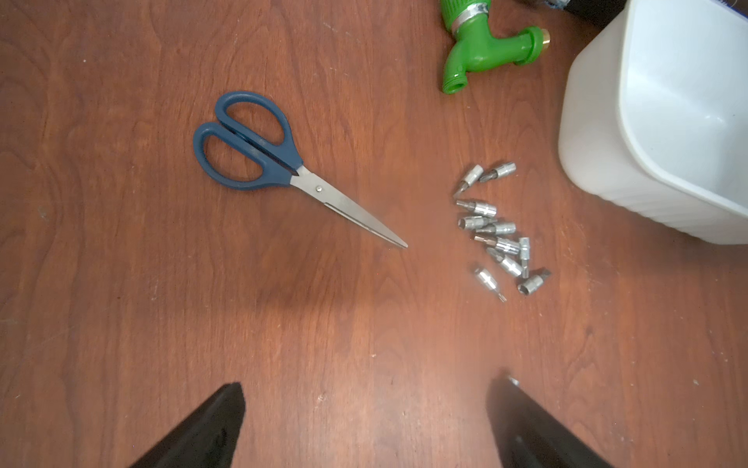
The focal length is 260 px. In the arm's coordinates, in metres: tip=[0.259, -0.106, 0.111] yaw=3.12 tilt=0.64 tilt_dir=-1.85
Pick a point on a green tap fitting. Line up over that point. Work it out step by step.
Green tap fitting: at (479, 52)
Going straight down, the gripper lands at: (343, 335)
Gap right in the picture ≈ 0.107 m
Gap up in the picture ≈ 0.211 m
Picture right, in the arm's axes = (cos(yaw), sin(yaw)) = (cos(3.12), sin(3.12)) = (-1.000, 0.022)
Picture up, in the arm's axes = (-sin(yaw), cos(yaw)) = (-0.022, -1.000)
Move = gap right × picture right + gap up × picture up = 0.107 × (-1.000, 0.022) + 0.211 × (-0.022, -1.000) = (-0.112, -0.209) m
Target = tip + move = (0.259, -0.106) + (-0.112, -0.209) = (0.147, -0.315) m
Length of the move = √((-0.112)² + (-0.209)²) = 0.237 m
Already lined up (within 0.02 m)? 0.237 ≥ 0.02, so no
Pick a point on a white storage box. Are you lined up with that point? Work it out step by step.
White storage box: at (653, 137)
Going straight down, the gripper lands at: (343, 335)
Gap right in the picture ≈ 0.316 m
Gap up in the picture ≈ 0.173 m
Picture right, in the arm's axes = (cos(yaw), sin(yaw)) = (cos(3.12), sin(3.12)) = (-1.000, 0.022)
Picture up, in the arm's axes = (-sin(yaw), cos(yaw)) = (-0.022, -1.000)
Move = gap right × picture right + gap up × picture up = 0.316 × (-1.000, 0.022) + 0.173 × (-0.022, -1.000) = (-0.320, -0.166) m
Target = tip + move = (0.259, -0.106) + (-0.320, -0.166) = (-0.061, -0.272) m
Length of the move = √((-0.320)² + (-0.166)²) = 0.360 m
Lined up (within 0.02 m)? 0.360 ≥ 0.02, so no
